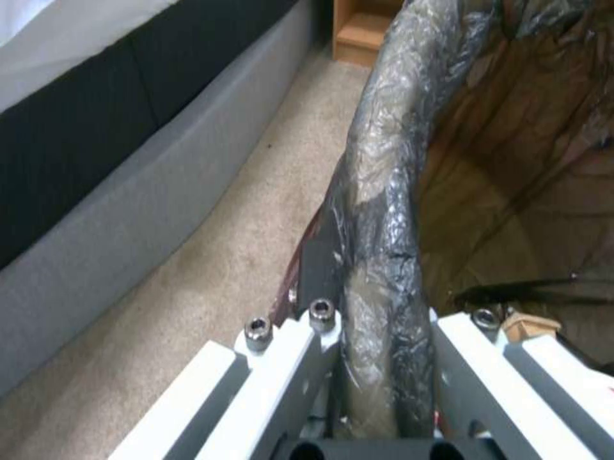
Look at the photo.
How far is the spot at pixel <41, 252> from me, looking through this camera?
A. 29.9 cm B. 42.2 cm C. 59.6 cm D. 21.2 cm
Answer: B
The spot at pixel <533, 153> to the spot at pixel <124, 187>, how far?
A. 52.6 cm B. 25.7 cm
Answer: A
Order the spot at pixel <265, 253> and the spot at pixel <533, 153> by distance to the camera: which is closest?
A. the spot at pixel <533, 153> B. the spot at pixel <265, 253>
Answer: A
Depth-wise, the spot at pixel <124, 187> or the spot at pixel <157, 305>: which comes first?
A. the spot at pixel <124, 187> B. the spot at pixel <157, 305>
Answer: A
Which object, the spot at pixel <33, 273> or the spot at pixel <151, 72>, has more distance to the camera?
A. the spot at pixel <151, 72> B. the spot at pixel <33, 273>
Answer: A
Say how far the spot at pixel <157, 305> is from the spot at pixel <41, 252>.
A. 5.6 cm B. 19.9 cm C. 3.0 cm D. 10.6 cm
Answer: B
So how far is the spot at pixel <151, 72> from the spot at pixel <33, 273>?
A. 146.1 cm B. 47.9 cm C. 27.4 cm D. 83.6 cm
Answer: C
